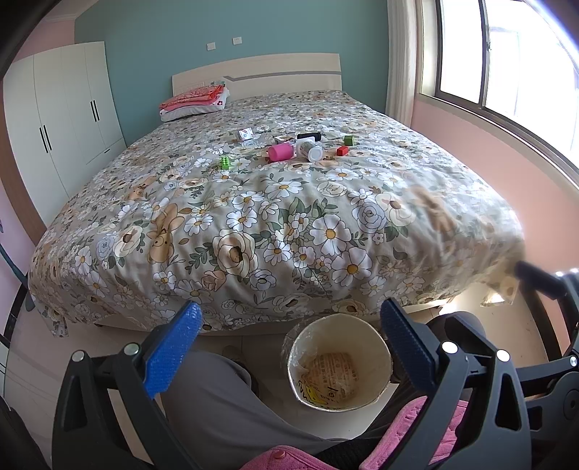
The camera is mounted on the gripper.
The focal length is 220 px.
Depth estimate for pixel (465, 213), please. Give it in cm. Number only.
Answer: 41.3
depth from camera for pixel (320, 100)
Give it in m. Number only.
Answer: 1.580
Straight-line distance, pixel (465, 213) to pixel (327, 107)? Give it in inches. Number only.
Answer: 50.0
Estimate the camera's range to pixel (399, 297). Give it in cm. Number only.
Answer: 50.7
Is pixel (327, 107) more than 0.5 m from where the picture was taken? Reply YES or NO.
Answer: YES
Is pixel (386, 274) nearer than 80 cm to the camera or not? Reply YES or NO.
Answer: YES
